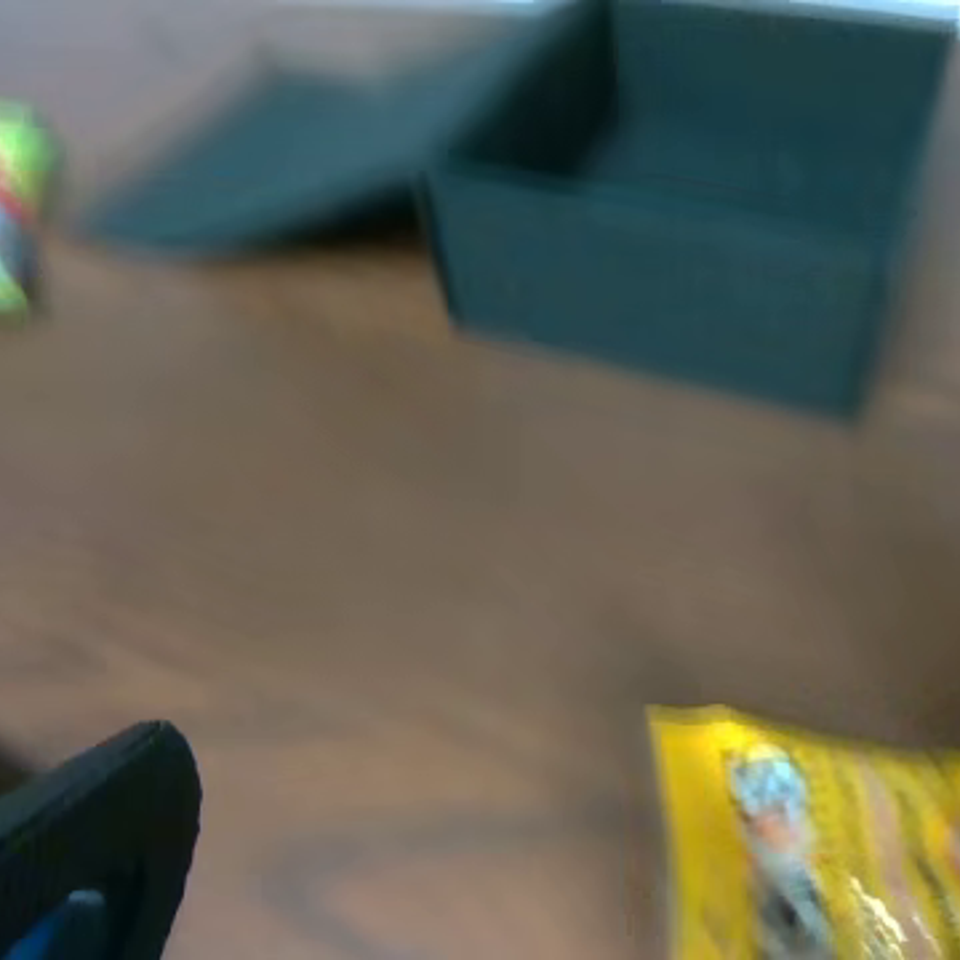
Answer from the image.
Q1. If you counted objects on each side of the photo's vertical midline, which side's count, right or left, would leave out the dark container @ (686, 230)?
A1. left

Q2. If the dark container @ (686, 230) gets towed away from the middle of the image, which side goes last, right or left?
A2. left

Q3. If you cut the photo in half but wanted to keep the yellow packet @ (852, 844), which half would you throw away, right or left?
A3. left

